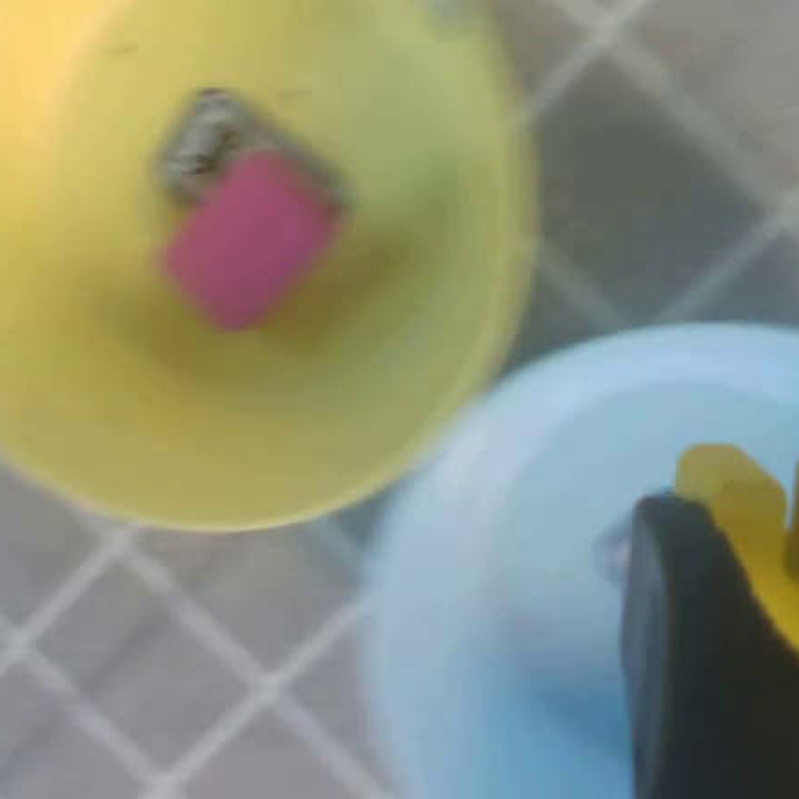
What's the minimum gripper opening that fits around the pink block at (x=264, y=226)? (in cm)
3 cm
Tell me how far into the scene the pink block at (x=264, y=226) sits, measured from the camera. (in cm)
21 cm
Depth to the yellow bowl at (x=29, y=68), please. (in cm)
22 cm
